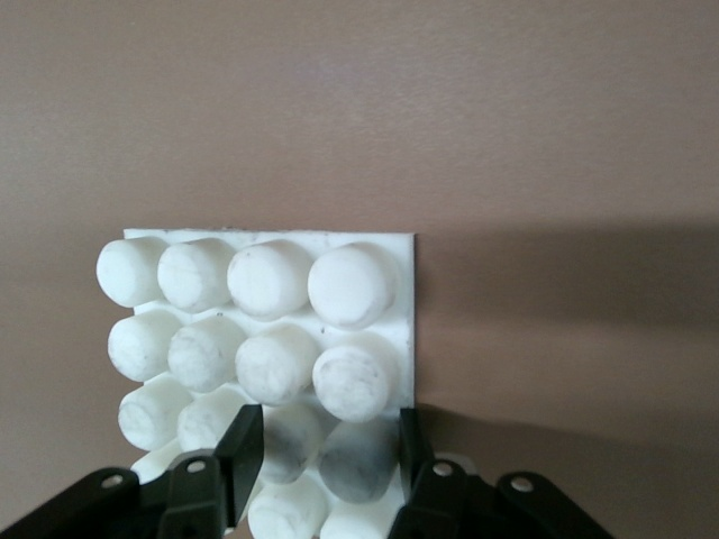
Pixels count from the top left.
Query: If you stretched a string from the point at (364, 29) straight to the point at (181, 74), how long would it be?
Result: I get 75 mm.
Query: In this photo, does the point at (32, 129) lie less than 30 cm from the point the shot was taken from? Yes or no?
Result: Yes.
